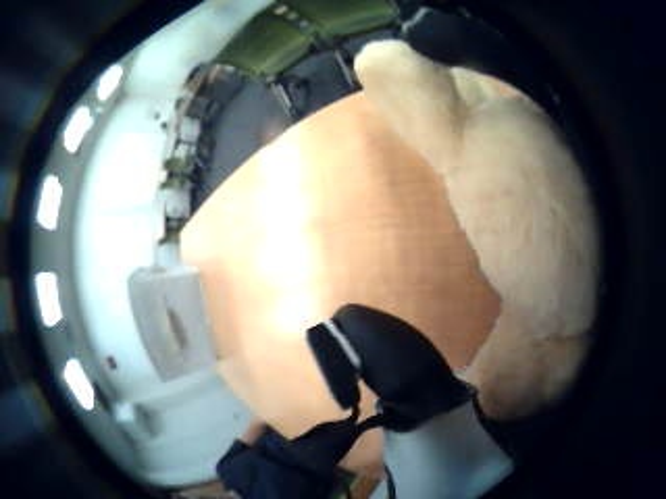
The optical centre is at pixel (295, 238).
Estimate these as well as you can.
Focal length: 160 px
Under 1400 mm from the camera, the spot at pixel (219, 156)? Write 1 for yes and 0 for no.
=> 0
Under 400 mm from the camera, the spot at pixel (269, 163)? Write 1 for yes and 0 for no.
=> 1
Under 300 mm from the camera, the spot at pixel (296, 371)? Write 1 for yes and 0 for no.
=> 1
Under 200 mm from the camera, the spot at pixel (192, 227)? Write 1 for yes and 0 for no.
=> 0
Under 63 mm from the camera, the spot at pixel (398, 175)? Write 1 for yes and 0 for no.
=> 0
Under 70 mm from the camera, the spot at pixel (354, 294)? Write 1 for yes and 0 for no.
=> 0
